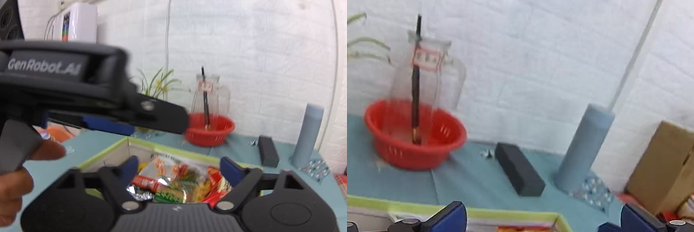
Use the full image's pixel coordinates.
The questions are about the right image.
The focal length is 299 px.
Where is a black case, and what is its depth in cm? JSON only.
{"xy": [519, 173], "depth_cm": 55.2}
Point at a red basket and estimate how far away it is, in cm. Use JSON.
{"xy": [414, 156], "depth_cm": 43.8}
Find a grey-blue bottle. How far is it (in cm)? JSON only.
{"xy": [585, 150], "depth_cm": 58.9}
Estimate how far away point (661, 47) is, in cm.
74.3
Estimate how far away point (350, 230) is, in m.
0.081
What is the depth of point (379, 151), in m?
0.447
